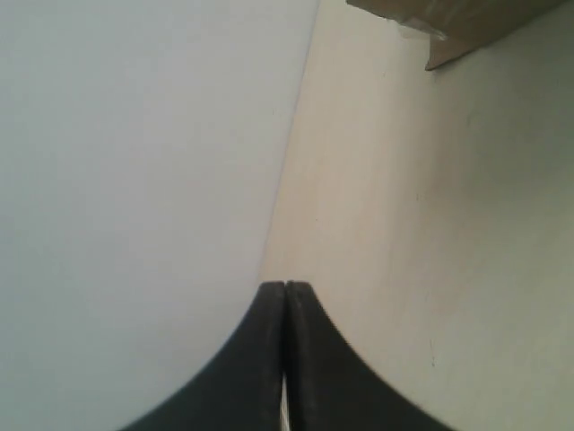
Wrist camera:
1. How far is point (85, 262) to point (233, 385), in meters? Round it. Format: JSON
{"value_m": 0.63}
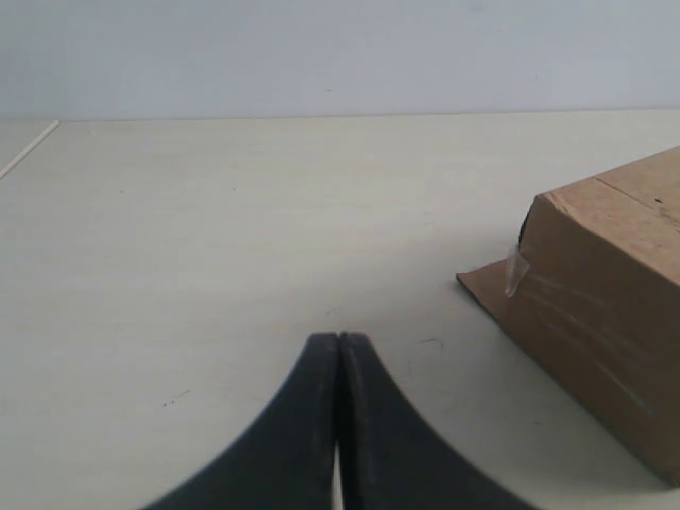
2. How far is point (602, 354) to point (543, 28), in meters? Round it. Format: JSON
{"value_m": 0.45}
